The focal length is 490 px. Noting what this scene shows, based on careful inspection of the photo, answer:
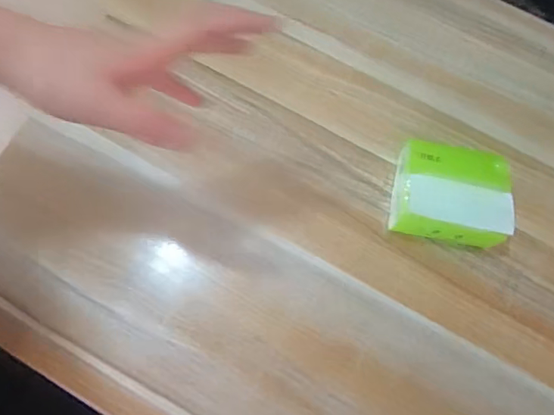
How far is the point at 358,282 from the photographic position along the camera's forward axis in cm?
49.1

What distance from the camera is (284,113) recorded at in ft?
1.76

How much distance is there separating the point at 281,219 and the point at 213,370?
162 mm

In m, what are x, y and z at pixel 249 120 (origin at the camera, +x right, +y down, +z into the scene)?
(-0.030, -0.093, 0.533)

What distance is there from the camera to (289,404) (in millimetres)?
464

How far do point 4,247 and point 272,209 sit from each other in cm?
27.6

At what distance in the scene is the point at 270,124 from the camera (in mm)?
532

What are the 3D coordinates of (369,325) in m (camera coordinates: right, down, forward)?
(0.090, 0.114, 0.480)

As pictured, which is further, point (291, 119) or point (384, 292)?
point (291, 119)

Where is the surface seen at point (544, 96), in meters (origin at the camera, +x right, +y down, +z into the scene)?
(0.298, -0.123, 0.551)

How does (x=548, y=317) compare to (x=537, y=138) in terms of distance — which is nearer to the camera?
(x=548, y=317)

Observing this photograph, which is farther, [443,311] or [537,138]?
[537,138]

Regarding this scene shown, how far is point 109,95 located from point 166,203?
0.24 meters

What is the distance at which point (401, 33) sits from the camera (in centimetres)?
56.7

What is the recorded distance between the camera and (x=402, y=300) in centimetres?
48.7

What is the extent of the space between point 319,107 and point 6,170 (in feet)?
1.11

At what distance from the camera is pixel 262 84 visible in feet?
1.78

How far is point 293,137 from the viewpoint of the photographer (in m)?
0.53

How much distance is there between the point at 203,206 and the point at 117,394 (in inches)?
7.80

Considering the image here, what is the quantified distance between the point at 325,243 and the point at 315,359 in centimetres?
11.3

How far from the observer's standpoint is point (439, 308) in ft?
1.60
